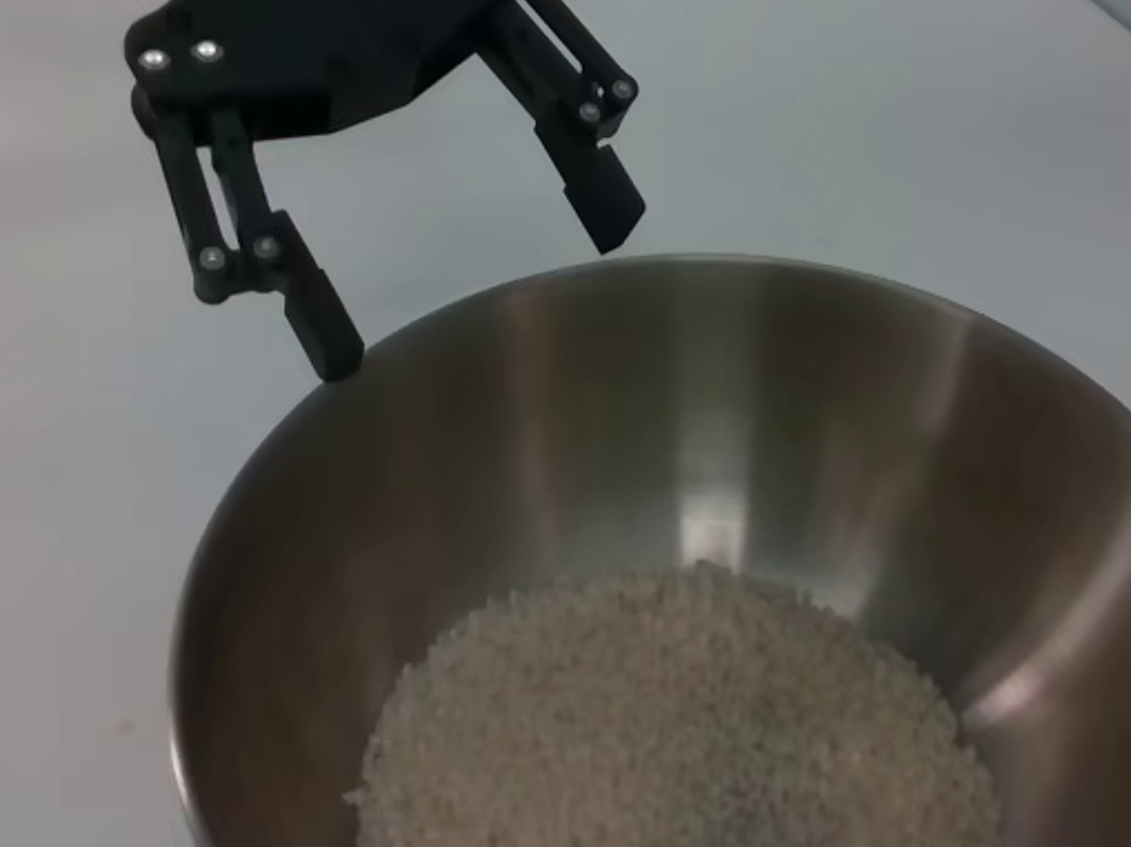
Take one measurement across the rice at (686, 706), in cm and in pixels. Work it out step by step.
Real size ≈ 14.5 cm
Edge pixels: (385, 706), (947, 706)
Size in pixels = 947 - 385 = 562 px
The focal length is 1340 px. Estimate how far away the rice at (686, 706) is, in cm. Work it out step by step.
Depth = focal length * real size / size in pixels = 1340 * 14.5 / 562 = 34.6 cm
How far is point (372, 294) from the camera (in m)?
0.507
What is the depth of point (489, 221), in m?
0.539
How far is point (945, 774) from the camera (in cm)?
33.7
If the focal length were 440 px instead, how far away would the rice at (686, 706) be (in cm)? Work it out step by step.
Depth = focal length * real size / size in pixels = 440 * 14.5 / 562 = 11.4 cm
